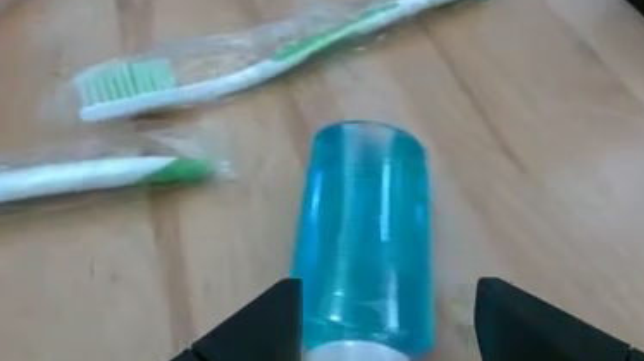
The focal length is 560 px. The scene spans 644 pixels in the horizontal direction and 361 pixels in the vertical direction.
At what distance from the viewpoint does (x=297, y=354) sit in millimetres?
95

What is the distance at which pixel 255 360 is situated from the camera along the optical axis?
71 mm

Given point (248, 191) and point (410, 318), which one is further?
point (248, 191)

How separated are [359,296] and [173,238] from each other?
5.8 cm

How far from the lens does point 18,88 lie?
18.8 cm

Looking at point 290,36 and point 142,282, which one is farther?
point 290,36

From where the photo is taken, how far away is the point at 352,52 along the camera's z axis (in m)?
0.217

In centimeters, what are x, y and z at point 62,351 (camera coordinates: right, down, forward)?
(-6.1, 4.0, 13.1)

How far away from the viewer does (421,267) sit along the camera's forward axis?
13.8 centimetres

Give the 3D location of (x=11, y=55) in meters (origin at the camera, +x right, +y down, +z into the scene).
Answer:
(-0.109, -0.044, 0.198)

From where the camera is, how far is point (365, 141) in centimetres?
16.0

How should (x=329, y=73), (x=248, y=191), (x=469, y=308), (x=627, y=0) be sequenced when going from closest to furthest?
(x=469, y=308)
(x=248, y=191)
(x=329, y=73)
(x=627, y=0)

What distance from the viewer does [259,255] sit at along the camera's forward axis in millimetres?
153

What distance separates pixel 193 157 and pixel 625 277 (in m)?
0.134

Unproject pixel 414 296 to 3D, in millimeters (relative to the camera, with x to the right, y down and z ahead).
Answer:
(22, 28, 131)

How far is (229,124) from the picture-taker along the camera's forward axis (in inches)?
7.29

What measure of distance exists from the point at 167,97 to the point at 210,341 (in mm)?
120

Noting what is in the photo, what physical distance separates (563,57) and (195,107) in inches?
5.88

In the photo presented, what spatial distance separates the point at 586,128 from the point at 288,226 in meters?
0.118

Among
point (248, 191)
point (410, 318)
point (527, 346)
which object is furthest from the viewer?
point (248, 191)

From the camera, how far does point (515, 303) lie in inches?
3.58

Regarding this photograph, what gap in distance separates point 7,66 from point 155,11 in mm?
58

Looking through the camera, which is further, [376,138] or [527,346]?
[376,138]
